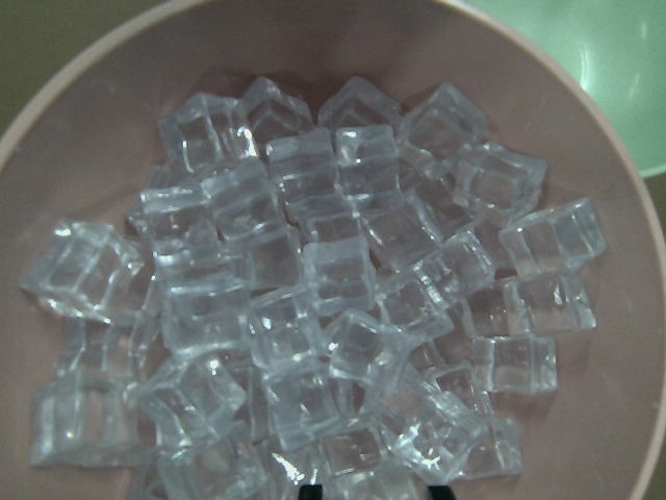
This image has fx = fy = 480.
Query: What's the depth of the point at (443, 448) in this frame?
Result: Roughly 0.164 m from the viewpoint.
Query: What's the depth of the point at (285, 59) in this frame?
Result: Roughly 0.159 m from the viewpoint.
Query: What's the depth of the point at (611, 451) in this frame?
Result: Roughly 0.154 m from the viewpoint.
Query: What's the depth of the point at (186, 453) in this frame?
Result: Roughly 0.149 m from the viewpoint.
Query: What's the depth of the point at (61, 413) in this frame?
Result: Roughly 0.136 m from the viewpoint.
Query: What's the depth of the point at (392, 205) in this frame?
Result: Roughly 0.172 m from the viewpoint.
